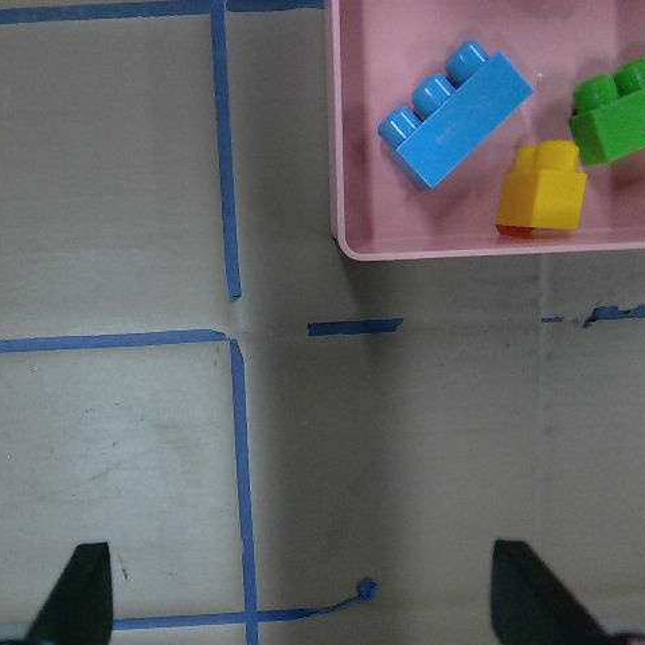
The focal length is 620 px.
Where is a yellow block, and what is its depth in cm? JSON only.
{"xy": [543, 187], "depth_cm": 40.8}
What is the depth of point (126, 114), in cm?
45.7
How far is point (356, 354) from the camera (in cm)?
48.7
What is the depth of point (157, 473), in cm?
49.9
